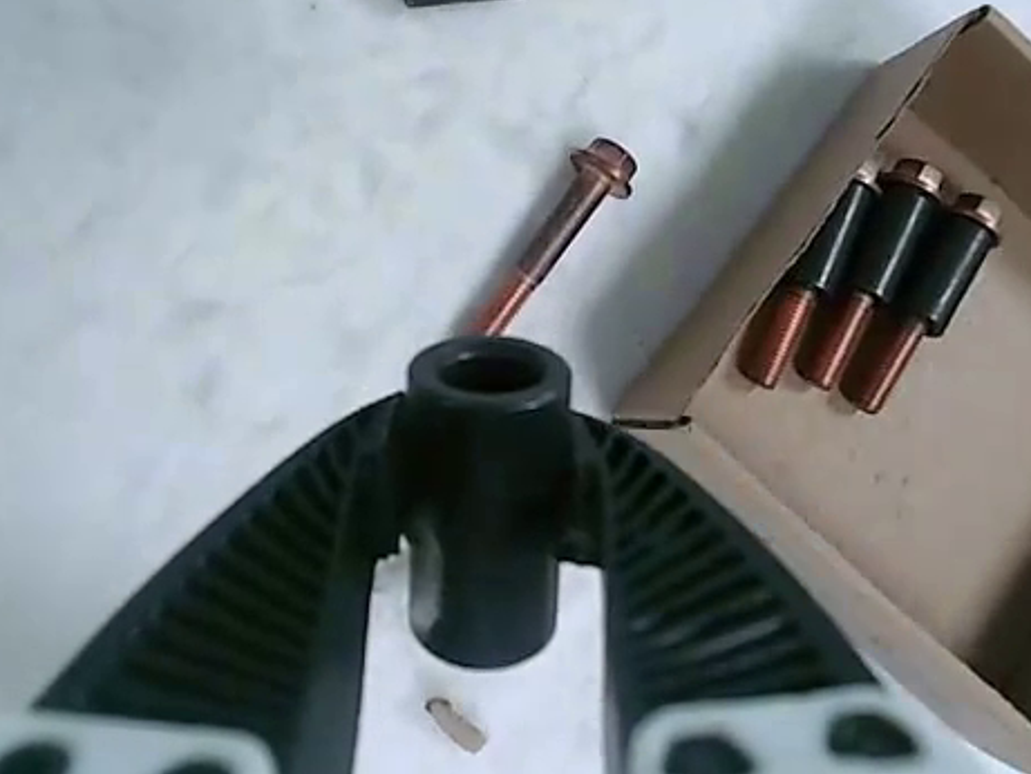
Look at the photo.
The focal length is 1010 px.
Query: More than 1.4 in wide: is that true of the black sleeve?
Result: No
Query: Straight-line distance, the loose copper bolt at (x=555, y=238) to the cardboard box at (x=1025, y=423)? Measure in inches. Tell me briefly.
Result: The distance is about 6.3 in.
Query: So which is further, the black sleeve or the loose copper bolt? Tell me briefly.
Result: It's the loose copper bolt.
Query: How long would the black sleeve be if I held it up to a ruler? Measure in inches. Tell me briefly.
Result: Best guess, 1.6 in.
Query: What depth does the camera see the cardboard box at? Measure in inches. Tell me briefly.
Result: That's 12.3 in.
